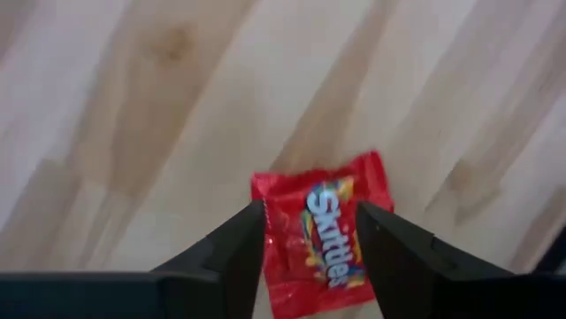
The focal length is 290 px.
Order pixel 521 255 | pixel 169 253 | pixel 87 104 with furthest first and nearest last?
pixel 521 255
pixel 169 253
pixel 87 104

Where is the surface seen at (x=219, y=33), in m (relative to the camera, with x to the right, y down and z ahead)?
(-0.028, -0.056, 0.123)

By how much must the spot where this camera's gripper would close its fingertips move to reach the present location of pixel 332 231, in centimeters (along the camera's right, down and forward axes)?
(1.3, 1.5, 3.2)

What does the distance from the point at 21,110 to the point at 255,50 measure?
0.098 m

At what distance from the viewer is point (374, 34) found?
137 mm

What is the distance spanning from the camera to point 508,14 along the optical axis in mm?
149

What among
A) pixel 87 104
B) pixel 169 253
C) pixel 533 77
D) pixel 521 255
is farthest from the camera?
pixel 521 255

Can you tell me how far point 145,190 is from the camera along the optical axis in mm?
131

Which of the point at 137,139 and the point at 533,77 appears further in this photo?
the point at 533,77

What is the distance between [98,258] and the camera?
5.23 inches

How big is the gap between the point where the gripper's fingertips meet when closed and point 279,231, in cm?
3.7

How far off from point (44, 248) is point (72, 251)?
0.036 feet

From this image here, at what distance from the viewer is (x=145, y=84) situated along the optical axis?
0.122m

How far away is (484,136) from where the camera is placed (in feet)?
0.531

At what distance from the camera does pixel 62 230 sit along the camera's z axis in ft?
0.417

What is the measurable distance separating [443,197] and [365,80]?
83 millimetres

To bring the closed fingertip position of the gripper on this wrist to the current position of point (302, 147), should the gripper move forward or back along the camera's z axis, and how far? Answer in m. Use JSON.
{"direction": "forward", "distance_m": 0.032}

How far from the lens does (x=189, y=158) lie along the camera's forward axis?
0.132 m

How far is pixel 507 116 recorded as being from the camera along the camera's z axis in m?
0.162

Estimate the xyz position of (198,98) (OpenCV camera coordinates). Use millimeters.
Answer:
(-39, -28, 127)

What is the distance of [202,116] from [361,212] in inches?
3.13

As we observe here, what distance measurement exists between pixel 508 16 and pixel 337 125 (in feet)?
0.357

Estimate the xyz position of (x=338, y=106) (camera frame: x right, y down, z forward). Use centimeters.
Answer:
(2.6, -2.7, 14.1)

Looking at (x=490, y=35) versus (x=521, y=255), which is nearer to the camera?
(x=490, y=35)

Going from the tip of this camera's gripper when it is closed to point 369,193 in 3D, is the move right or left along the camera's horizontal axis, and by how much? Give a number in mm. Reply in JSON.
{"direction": "right", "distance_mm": 32}

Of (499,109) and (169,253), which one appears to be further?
(499,109)

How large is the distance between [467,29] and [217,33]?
0.412 ft
